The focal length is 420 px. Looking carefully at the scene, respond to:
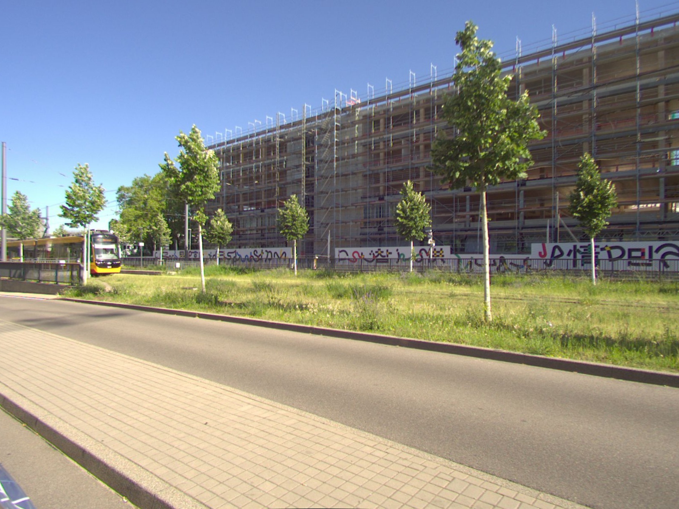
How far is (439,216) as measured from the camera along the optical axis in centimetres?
4597

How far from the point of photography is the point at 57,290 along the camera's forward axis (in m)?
19.2

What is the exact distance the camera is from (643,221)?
3621cm

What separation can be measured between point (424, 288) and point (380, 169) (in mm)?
31262

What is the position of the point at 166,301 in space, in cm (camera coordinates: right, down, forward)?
(-579, 154, 1392)

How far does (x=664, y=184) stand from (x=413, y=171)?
23.6 metres

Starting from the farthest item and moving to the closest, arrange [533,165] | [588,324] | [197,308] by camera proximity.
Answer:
[197,308], [588,324], [533,165]

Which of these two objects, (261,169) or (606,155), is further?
(261,169)

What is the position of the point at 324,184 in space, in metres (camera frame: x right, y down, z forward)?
(-1.93, -8.62, 53.85)

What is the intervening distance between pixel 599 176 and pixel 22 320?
23587 mm

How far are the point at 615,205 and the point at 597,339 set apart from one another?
1659 cm

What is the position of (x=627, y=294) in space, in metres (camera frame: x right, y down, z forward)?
(10.96, 1.47, 16.64)

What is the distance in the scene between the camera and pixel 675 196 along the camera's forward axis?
39070 mm

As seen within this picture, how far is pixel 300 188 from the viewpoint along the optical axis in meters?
60.4

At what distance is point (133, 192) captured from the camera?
3009 inches

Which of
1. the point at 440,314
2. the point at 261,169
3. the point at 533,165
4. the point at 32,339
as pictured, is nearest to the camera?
the point at 32,339

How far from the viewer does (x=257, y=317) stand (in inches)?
386

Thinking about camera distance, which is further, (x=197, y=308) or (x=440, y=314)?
(x=197, y=308)

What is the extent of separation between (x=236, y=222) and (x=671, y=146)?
2423 inches

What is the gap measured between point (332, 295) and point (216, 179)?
604 cm

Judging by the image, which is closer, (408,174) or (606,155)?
(606,155)

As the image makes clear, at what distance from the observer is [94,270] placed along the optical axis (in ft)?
106

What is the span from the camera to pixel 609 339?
719cm
